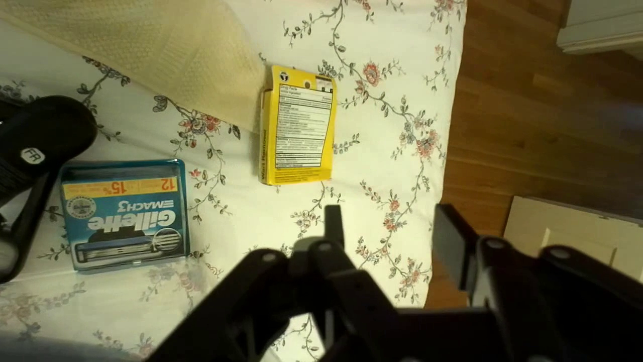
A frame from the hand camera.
Work out how far pixel (x=464, y=170) is from the camera's viewpoint. In feet, please.
5.3 ft.

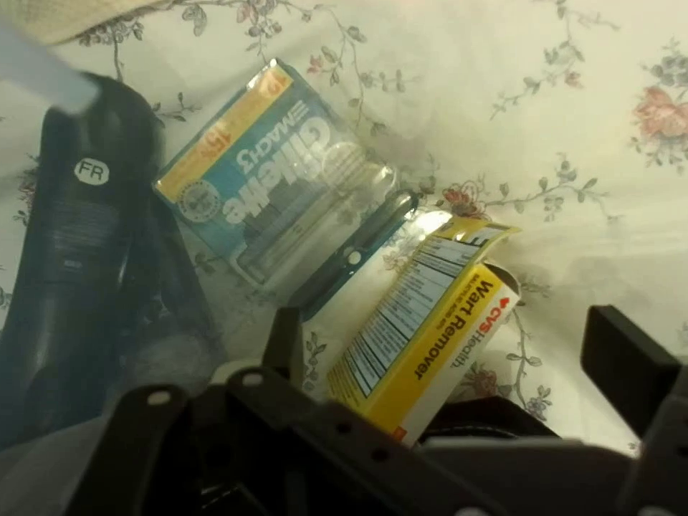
Work out how far pixel (x=279, y=116) is from the camera's viewpoint. In feet, please.
0.9 ft.

